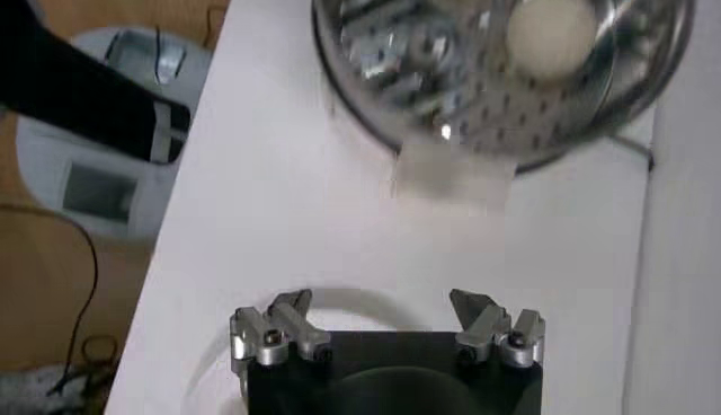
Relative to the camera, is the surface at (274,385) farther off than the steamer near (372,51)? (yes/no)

no

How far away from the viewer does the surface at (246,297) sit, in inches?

17.4 in

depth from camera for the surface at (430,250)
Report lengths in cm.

46.5 cm

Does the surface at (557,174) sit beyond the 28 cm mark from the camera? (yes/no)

yes

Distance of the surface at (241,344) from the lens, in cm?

16.2 cm

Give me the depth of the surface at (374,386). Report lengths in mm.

130 mm

